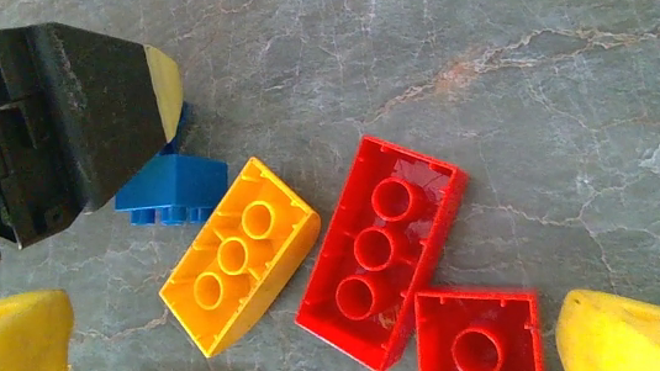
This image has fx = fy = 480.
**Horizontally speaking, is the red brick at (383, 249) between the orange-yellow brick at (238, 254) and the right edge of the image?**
yes

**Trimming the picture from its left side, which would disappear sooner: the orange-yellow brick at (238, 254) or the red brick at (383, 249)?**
the orange-yellow brick

